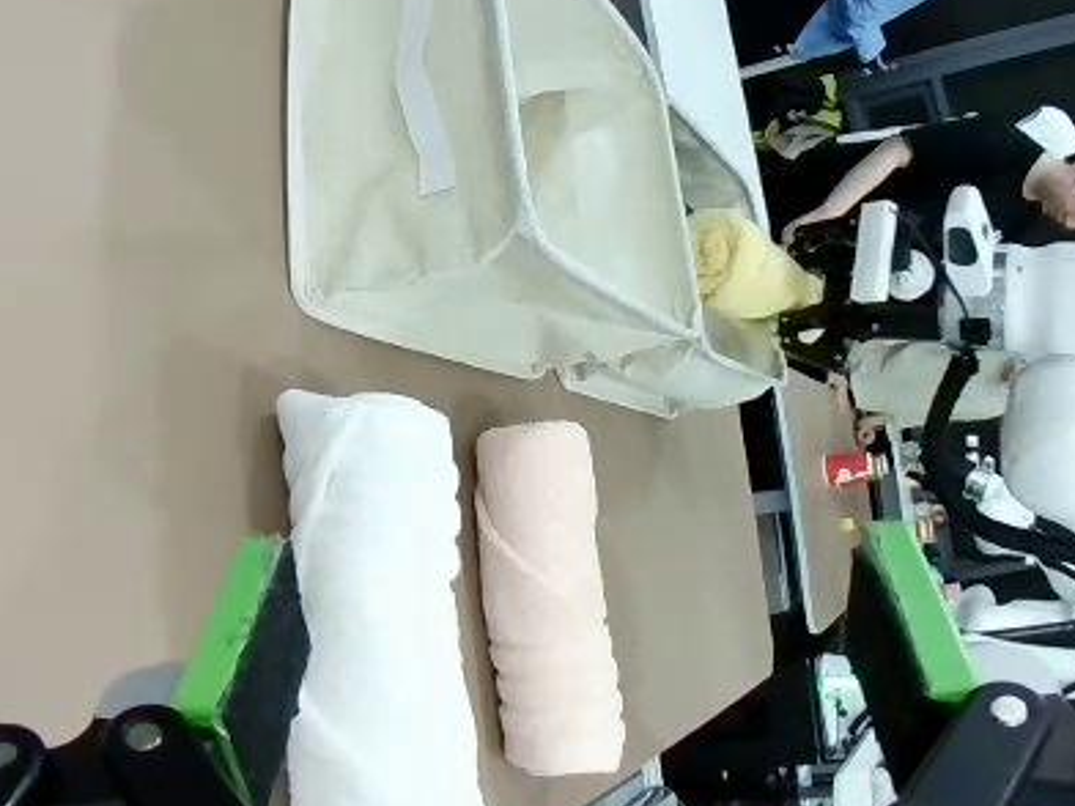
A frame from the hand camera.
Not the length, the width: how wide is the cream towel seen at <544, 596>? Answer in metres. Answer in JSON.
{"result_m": 0.074}
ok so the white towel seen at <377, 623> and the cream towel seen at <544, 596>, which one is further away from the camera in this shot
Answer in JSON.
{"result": "cream towel"}
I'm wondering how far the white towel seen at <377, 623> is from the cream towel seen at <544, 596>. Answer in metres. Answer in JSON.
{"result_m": 0.182}
